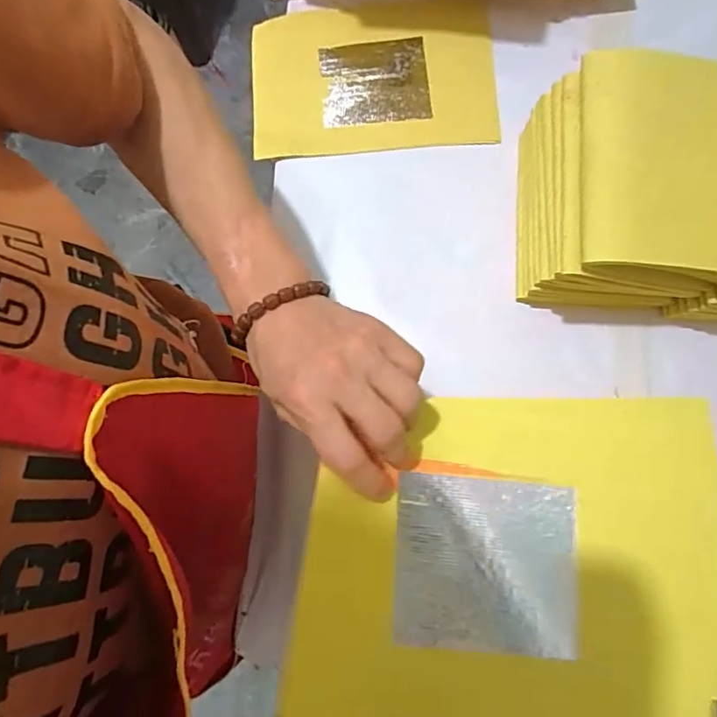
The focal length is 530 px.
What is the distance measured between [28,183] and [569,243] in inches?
12.78

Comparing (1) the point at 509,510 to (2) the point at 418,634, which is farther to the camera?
(1) the point at 509,510

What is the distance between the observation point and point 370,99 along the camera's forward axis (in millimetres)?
494

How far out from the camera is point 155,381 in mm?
219

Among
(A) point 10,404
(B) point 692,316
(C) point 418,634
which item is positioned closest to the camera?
(A) point 10,404

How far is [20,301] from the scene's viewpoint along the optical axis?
0.570ft

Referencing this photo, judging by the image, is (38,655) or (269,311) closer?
(38,655)

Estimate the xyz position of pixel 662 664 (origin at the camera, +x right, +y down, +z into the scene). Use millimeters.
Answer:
(163, 163, 290)

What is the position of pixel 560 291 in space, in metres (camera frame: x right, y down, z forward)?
(0.162, -0.054, 0.418)

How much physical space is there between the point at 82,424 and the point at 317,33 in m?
0.480

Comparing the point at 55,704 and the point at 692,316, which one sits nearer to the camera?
the point at 55,704

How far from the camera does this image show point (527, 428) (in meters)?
0.322

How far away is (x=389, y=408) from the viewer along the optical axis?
27.3 centimetres

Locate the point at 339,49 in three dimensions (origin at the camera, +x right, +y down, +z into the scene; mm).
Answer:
(-19, -306, 510)

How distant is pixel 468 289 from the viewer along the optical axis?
59.7 cm

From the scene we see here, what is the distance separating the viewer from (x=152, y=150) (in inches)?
11.43

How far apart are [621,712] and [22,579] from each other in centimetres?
28.6

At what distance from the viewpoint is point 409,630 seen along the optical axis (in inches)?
10.99

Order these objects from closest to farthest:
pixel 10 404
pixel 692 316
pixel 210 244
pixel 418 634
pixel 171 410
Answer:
pixel 10 404
pixel 171 410
pixel 418 634
pixel 210 244
pixel 692 316

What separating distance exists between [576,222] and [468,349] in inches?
10.40

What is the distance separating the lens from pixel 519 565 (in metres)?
0.302

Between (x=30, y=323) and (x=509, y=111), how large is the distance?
1.688 ft

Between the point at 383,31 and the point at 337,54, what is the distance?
50 millimetres
